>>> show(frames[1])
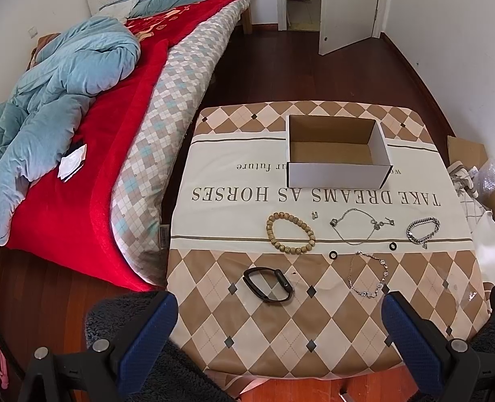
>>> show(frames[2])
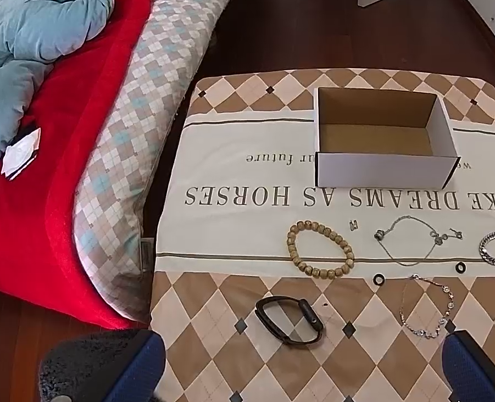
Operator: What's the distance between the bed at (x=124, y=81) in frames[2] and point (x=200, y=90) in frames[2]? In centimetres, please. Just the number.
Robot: 16
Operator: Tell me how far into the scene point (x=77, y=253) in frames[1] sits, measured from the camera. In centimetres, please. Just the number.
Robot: 53
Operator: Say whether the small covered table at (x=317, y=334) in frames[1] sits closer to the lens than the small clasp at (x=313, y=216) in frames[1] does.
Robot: Yes.
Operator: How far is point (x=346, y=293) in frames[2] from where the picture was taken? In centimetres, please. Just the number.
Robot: 36
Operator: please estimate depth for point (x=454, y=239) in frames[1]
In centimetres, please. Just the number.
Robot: 34
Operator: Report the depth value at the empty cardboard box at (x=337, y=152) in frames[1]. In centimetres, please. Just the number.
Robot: 47
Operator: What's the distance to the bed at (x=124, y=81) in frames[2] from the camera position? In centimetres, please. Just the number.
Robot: 61
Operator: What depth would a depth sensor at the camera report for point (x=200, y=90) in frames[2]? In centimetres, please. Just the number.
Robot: 59
